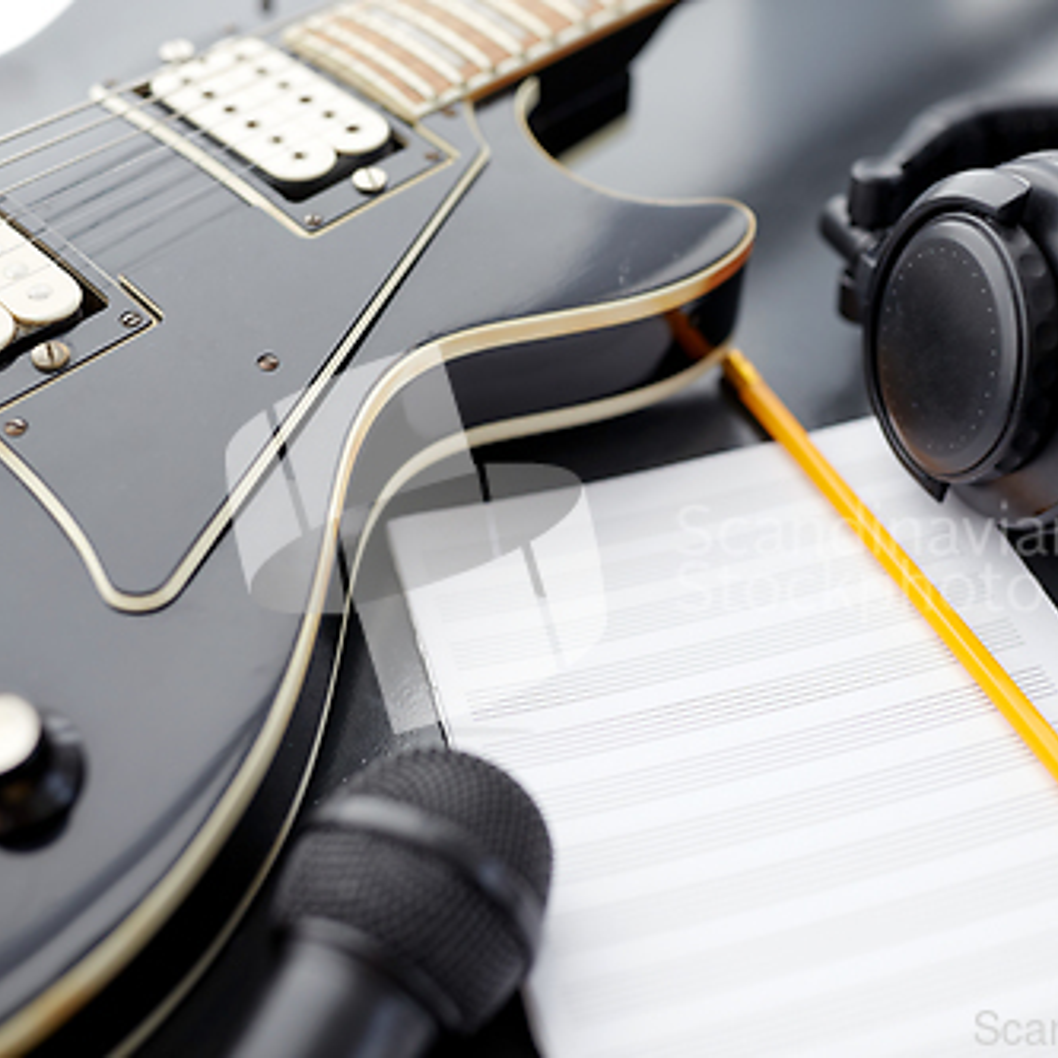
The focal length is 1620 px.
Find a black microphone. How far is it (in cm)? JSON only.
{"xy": [405, 910], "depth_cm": 30.0}
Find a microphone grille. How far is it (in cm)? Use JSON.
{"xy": [427, 875], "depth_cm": 30.3}
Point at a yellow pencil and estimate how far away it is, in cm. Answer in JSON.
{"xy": [929, 602], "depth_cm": 40.2}
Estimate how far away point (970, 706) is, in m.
0.389
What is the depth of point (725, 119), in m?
0.546
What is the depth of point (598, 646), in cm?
39.9
